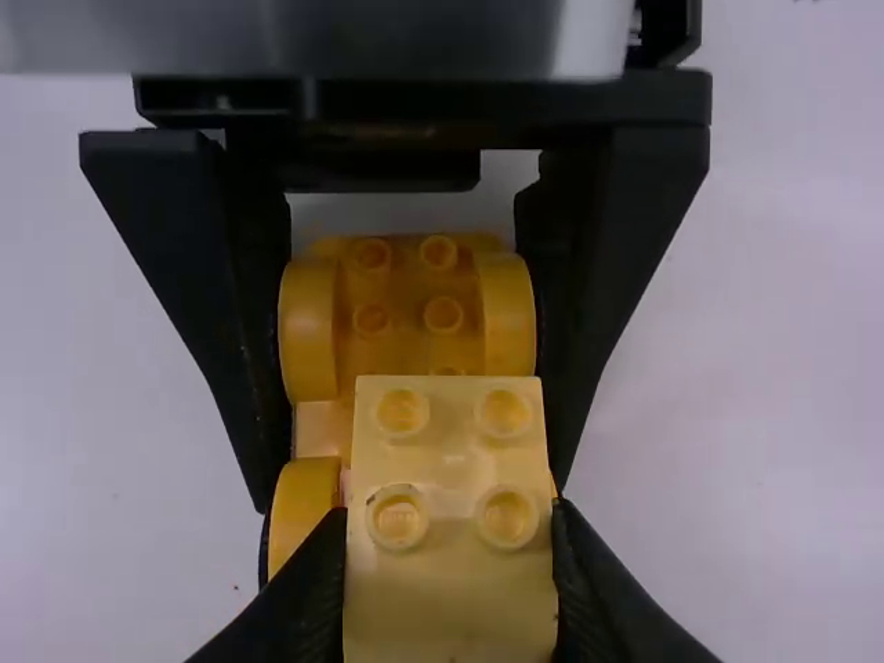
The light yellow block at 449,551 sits 0.01 m from the gripper's fingertips.
